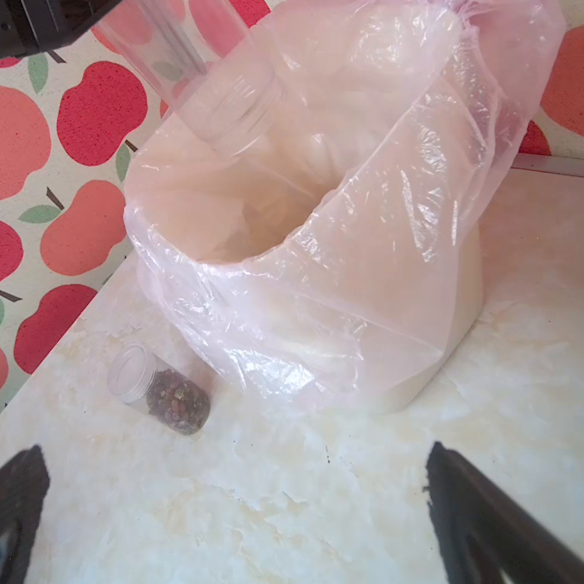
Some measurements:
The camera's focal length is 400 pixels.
### How far are the pincers' tips from the tea in inches? Answer in JSON.
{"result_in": 15}

